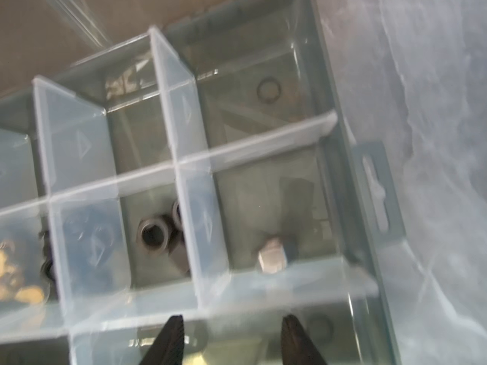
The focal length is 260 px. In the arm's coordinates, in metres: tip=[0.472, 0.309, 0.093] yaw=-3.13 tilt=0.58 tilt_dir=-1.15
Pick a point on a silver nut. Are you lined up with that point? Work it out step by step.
Silver nut: pixel (271, 259)
Spot straight below the gripper: (238, 312)
Offset right in the image ≈ 0.011 m
Offset up in the image ≈ 0.015 m
Image right, in the arm's axes = (cos(yaw), sin(yaw)) = (cos(-3.13), sin(-3.13)) = (-1.000, -0.012)
Image up, in the arm's axes = (-sin(yaw), cos(yaw)) = (0.012, -1.000)
Move = offset right * image right + offset up * image up = 0.011 * (-1.000, -0.012) + 0.015 * (0.012, -1.000) = (-0.011, -0.015) m
Goal = tip + move = (0.472, 0.309) + (-0.011, -0.015) = (0.461, 0.294) m
Length of the move = sqrt((-0.011)^2 + (-0.015)^2) = 0.019 m
Lined up (within 0.02 m)? 0.019 < 0.02, so yes
